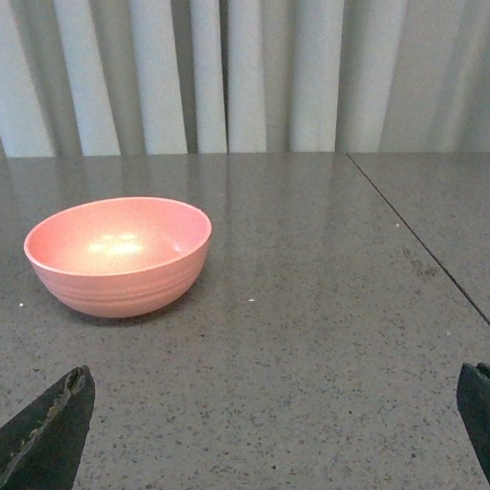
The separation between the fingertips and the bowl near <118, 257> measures 12.2 inches.
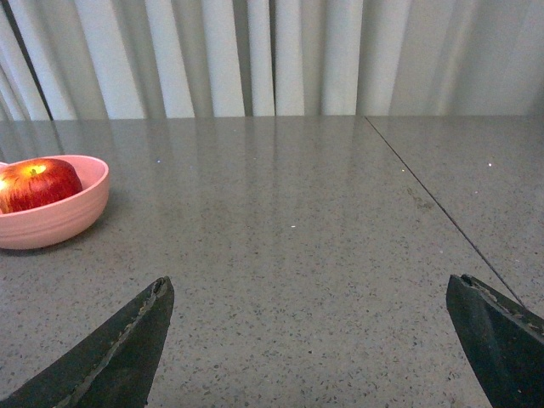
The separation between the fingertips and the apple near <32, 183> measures 12.0 inches.
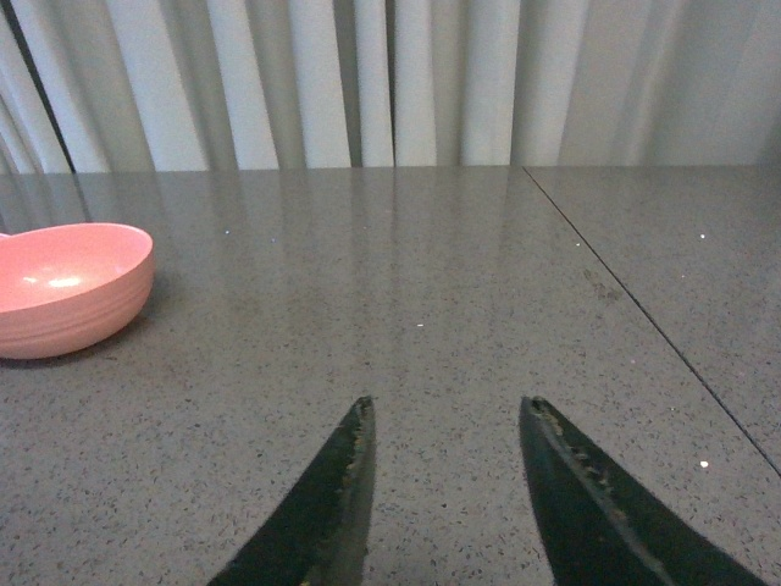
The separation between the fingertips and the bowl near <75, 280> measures 14.9 inches.
